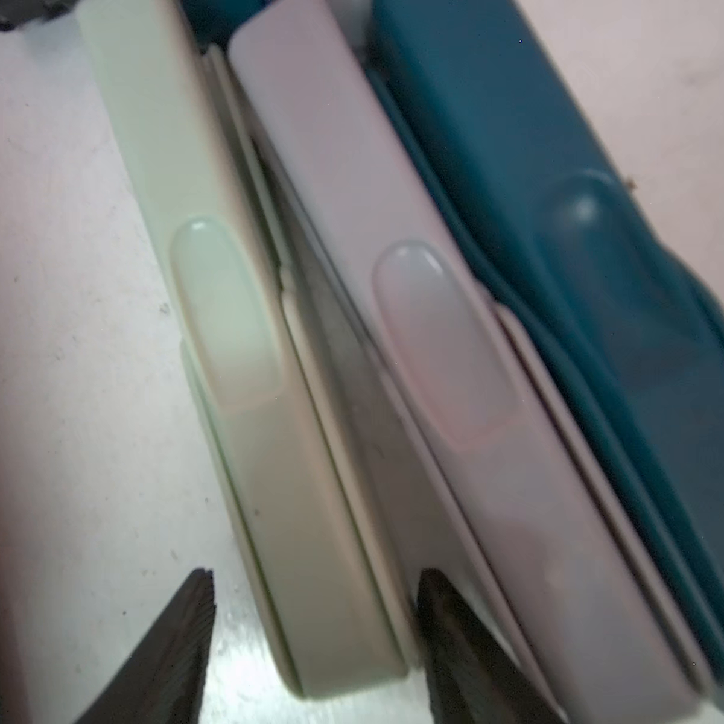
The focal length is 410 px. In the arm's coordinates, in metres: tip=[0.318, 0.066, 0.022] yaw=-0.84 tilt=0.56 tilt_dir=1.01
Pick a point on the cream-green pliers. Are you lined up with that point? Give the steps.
Cream-green pliers: at (230, 314)
Spot straight below the gripper: (318, 593)
Gap right in the image ≈ -0.013 m
Gap up in the image ≈ 0.057 m
Image right, in the arm's axes = (cos(yaw), sin(yaw)) = (cos(-0.84), sin(-0.84)) = (0.667, -0.745)
Image up, in the arm's axes = (-sin(yaw), cos(yaw)) = (0.745, 0.667)
Move = gap right * image right + gap up * image up = -0.013 * (0.667, -0.745) + 0.057 * (0.745, 0.667) = (0.034, 0.048) m
Target = tip + move = (0.318, 0.066) + (0.034, 0.048) = (0.352, 0.114) m
Distance to move = sqrt(0.034^2 + 0.048^2) = 0.059 m
Lined up (within 0.02 m)? 0.059 >= 0.02, so no
